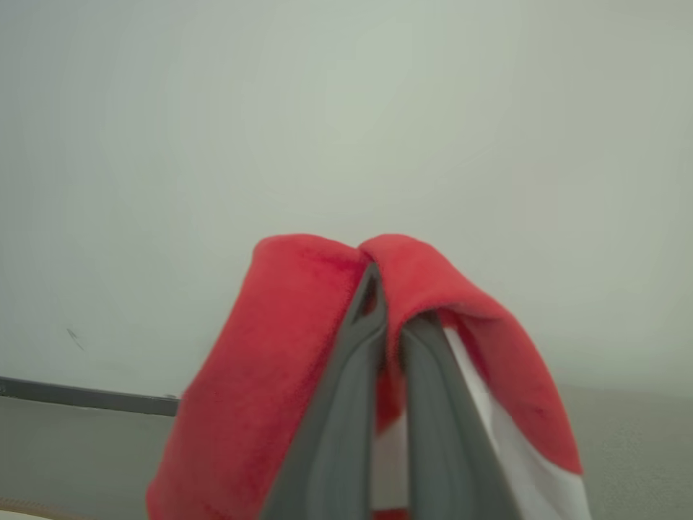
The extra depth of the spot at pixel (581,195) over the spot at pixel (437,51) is 11 centimeters.
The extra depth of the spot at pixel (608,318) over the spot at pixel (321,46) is 18 centimeters.
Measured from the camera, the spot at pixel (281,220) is 67 centimeters away.
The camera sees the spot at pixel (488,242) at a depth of 70 centimeters.
